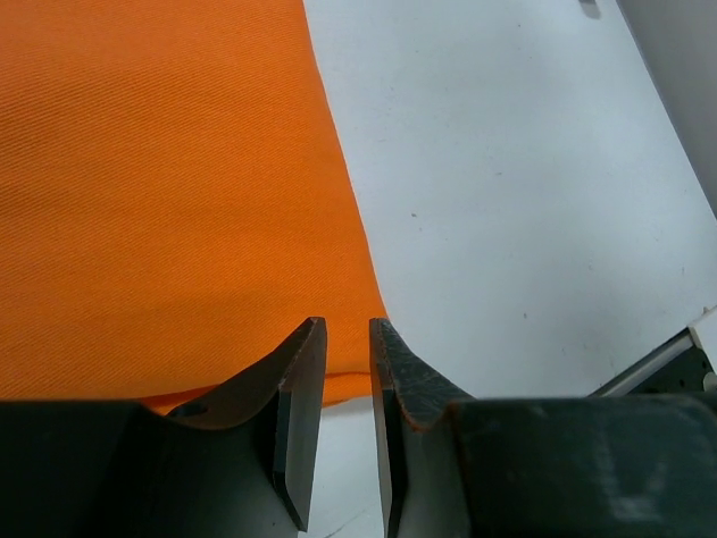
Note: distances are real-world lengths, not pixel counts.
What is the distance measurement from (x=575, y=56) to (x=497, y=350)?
1.036 feet

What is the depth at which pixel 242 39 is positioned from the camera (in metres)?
0.225

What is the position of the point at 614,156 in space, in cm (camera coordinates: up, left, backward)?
(10.7, -24.2, -41.6)

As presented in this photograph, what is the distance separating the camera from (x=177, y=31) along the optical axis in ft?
0.684

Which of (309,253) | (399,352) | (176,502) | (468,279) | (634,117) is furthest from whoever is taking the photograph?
(634,117)

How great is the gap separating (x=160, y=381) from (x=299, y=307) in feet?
0.223

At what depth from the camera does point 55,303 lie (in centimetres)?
16.8

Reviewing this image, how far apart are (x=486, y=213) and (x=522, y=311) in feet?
0.246

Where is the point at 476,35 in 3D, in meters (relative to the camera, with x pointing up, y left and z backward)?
(0.196, -0.099, -0.373)

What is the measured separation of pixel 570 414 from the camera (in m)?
0.033

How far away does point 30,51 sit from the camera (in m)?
0.175

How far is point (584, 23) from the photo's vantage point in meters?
0.453

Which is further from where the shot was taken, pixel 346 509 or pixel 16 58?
pixel 346 509

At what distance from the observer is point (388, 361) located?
10.0 cm

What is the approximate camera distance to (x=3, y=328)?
15.8 cm

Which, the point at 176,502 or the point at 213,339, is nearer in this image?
the point at 176,502

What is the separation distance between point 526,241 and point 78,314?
0.952ft

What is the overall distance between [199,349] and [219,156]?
0.296 ft

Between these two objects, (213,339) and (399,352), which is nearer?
(399,352)

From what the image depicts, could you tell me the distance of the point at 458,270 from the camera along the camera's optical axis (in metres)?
0.301

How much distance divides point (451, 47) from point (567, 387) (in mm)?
277

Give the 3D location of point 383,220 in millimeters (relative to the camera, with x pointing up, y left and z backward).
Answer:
(31, -16, -285)

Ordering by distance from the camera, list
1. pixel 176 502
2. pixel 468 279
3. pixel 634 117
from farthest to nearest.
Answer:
pixel 634 117, pixel 468 279, pixel 176 502
